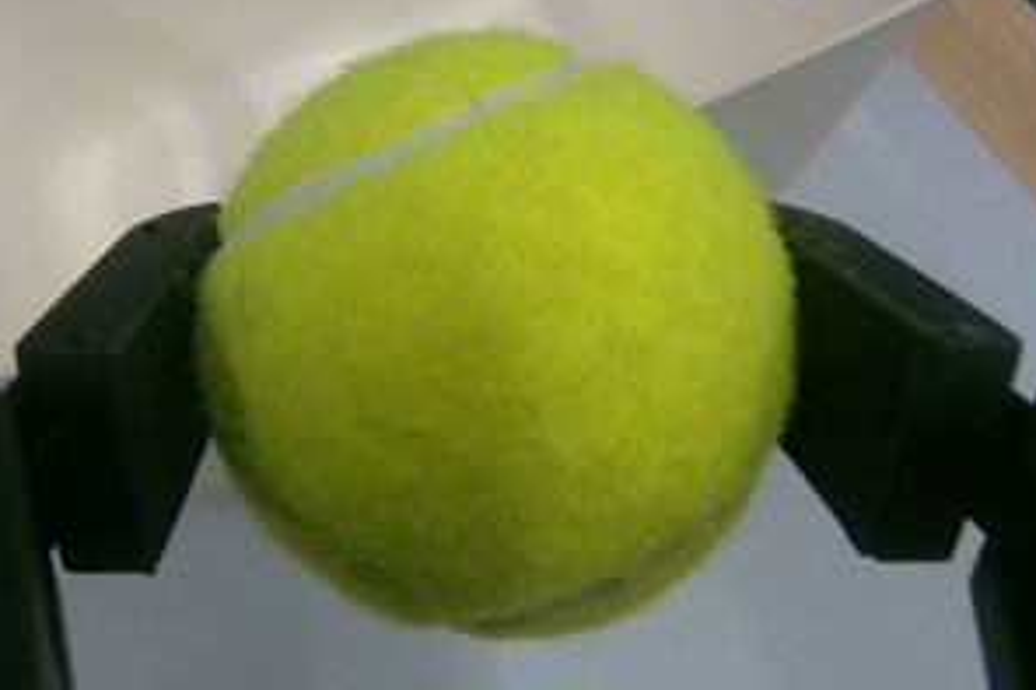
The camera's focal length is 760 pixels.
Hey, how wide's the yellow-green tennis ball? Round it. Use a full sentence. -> Edge to edge, the yellow-green tennis ball spans 6 cm.
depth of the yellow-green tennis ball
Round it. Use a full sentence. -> In this image, the depth of the yellow-green tennis ball is roughly 7 cm.
